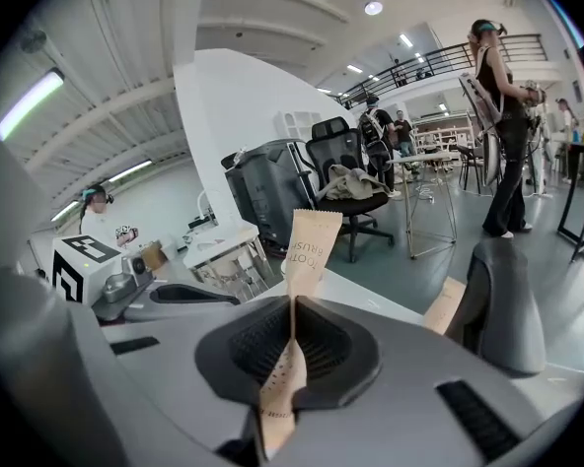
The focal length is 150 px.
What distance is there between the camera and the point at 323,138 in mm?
1230

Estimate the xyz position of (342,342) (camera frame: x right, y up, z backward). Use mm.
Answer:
(27, -60, -70)

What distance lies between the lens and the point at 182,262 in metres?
3.361

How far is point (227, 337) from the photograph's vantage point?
6.7 cm

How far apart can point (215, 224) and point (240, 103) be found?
6.610 ft

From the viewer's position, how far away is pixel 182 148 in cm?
313.8

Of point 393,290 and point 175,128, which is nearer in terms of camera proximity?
point 393,290

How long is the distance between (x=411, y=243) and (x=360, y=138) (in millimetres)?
1016

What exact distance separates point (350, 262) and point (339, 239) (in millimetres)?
396

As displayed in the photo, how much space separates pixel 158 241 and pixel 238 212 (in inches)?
162.44

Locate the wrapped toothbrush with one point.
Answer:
(308, 239)

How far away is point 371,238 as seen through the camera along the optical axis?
128.6cm

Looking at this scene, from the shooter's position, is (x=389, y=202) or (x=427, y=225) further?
(x=389, y=202)

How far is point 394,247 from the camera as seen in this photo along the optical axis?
1060 mm

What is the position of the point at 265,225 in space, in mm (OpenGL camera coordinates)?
(-262, 83, -1475)

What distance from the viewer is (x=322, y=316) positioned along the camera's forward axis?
0.284ft

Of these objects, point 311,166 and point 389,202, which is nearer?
point 311,166

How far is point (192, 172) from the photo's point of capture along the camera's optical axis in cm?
383.5
